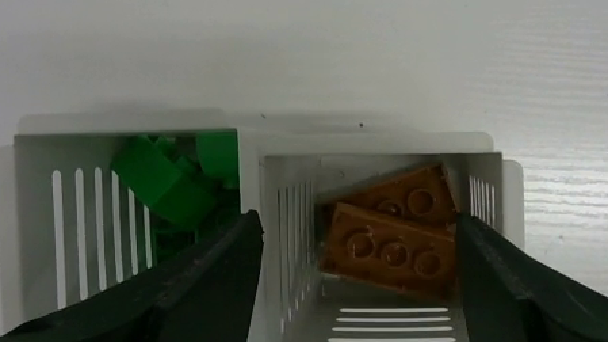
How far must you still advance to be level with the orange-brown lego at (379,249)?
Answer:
4.3 cm more.
